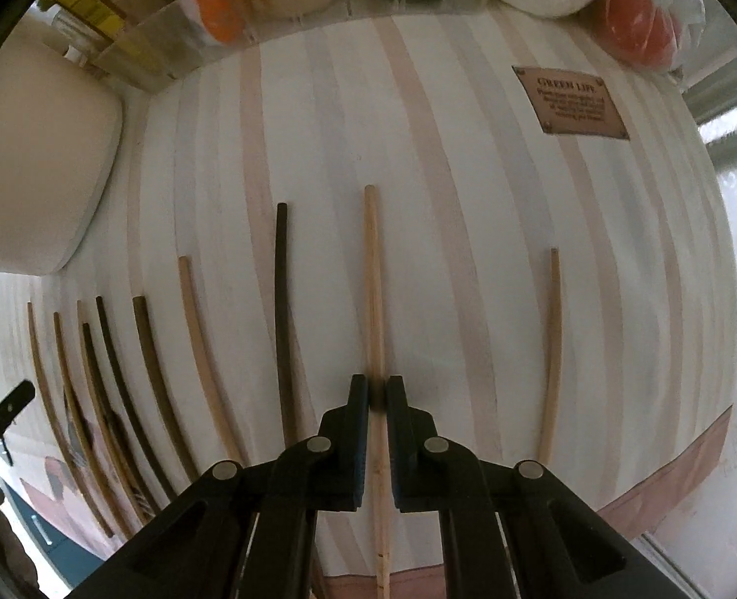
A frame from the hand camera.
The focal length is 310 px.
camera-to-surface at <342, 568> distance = 13.6 centimetres
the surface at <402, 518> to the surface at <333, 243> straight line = 14.0 centimetres
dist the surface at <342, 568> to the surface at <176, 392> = 14.7 centimetres
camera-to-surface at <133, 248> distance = 13.8 centimetres
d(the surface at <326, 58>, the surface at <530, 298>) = 16.0 centimetres
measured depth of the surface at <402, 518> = 12.9 centimetres
